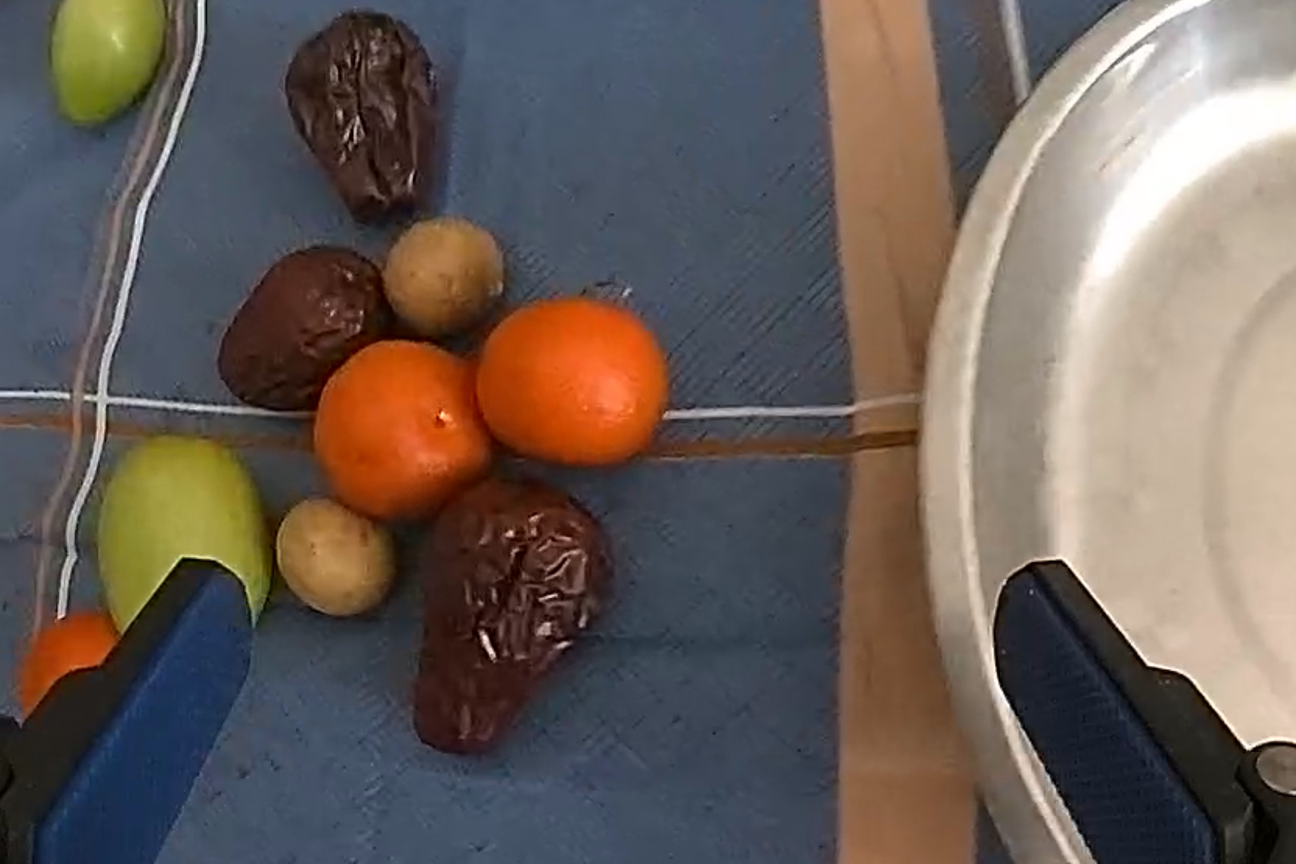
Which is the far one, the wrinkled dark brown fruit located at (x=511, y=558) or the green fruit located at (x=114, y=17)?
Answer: The green fruit lies farther out.
